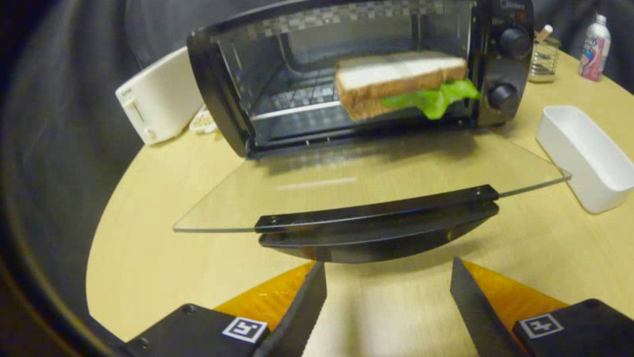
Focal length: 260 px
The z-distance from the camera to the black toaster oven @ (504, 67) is 0.182 m.
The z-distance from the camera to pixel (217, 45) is 0.207 m.
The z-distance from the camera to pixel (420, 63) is 0.196 m.
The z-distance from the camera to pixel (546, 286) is 0.124 m.
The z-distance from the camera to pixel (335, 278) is 0.192 m.
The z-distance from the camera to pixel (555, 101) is 0.281 m.
